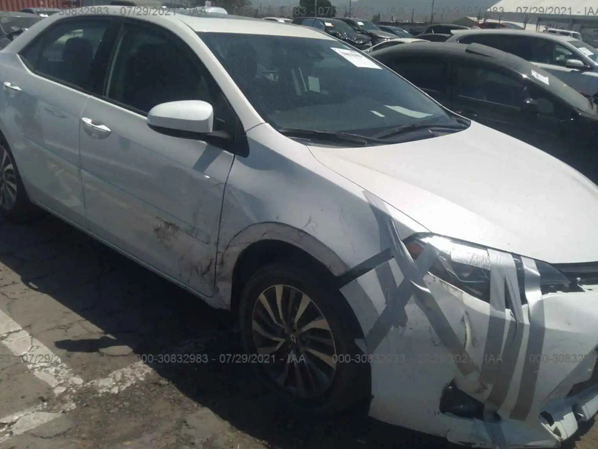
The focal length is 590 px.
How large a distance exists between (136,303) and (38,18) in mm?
12645

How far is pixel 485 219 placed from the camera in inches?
92.7

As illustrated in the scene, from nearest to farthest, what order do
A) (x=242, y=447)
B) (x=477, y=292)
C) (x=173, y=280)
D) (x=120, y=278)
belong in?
(x=477, y=292)
(x=242, y=447)
(x=173, y=280)
(x=120, y=278)

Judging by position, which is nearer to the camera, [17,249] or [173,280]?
[173,280]

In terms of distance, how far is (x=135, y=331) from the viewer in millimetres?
3487

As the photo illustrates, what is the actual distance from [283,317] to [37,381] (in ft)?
4.30

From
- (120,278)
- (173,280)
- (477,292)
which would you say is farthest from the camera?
(120,278)

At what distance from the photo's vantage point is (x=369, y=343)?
92.2 inches

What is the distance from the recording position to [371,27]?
25.9 m

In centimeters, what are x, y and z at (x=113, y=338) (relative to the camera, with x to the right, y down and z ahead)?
(-105, 64, 340)

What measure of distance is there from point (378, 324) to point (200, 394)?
1113mm

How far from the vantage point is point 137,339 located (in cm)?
341

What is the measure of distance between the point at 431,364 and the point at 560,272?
24.1 inches

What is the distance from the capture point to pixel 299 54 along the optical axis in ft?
11.6

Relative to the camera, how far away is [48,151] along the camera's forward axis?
397 cm

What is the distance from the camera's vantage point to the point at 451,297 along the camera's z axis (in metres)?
2.17

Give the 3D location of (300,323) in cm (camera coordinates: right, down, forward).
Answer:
(1, 44, 262)

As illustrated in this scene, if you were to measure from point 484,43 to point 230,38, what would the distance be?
8.39m

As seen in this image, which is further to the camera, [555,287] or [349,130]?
[349,130]

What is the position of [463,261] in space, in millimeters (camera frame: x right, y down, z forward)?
(621, 139, 2202)

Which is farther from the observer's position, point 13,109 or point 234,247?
point 13,109

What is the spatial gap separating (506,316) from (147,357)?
1958 millimetres

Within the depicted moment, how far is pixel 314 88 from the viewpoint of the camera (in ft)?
10.9
